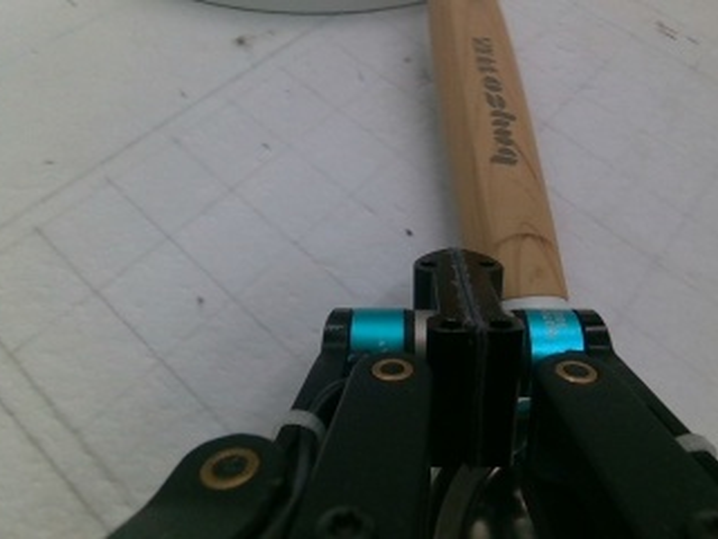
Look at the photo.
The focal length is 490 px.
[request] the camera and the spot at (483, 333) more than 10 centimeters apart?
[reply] No
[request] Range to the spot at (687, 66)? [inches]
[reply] 6.2 inches
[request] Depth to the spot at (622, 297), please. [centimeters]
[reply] 11.7 centimeters
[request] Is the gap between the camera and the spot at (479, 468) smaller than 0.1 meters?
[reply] Yes
